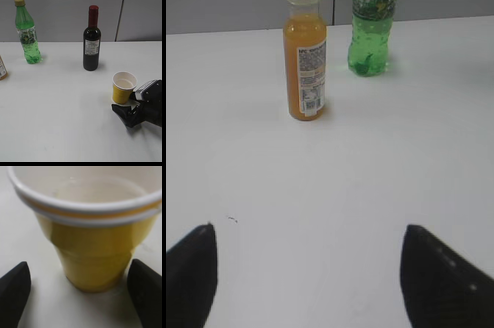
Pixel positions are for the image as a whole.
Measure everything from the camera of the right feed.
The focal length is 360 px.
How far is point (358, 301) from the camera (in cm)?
33.7
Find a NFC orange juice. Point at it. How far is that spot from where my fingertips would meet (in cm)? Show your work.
Where the fingertips would meet: pixel (307, 253), depth ≈ 12.0 cm
NFC orange juice: pixel (305, 63), depth ≈ 43.3 cm
Forward = object depth - fingertip depth = 43.3 - 12.0 = 31.3 cm
Right of the fingertips ≈ 0.3 cm
Down from the fingertips ≈ -14.3 cm
Straight-line distance = √(forward² + right² + down²) = √(31.3² + 0.3² + (-14.3)²) = 34.4 cm
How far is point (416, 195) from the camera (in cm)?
41.6
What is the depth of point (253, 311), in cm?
33.3
